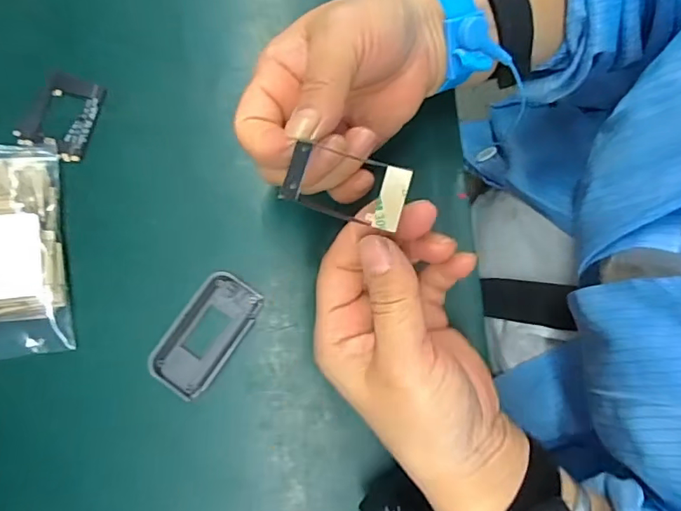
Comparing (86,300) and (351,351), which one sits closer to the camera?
(351,351)

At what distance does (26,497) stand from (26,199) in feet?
0.581

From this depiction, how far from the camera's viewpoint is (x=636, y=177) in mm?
246

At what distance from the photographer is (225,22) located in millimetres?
353

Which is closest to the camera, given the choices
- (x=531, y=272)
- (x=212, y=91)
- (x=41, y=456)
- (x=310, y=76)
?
(x=310, y=76)

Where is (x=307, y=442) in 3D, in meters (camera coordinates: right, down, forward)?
(-0.020, 0.112, 0.303)

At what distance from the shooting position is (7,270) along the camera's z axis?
29.4 centimetres

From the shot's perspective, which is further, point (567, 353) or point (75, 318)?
point (567, 353)

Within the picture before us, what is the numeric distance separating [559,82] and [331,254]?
19.1 cm

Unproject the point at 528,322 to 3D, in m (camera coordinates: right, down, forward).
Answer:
(0.138, 0.049, 0.375)

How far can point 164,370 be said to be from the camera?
30.1 cm

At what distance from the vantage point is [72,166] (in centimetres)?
32.4

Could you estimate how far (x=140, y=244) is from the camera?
31.5 centimetres

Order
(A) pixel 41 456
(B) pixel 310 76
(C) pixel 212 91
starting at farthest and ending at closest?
1. (C) pixel 212 91
2. (A) pixel 41 456
3. (B) pixel 310 76

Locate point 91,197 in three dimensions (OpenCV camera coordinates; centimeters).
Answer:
(-16.0, -3.7, 31.8)

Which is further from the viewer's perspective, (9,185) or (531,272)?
(531,272)

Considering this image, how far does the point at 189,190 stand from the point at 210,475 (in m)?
0.176

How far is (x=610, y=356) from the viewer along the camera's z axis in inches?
9.83

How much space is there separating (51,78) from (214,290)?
0.186 meters

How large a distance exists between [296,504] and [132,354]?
0.133 m

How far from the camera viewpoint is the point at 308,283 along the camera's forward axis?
325 mm

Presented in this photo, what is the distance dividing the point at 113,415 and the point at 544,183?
1.137 ft

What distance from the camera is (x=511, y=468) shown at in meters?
0.230
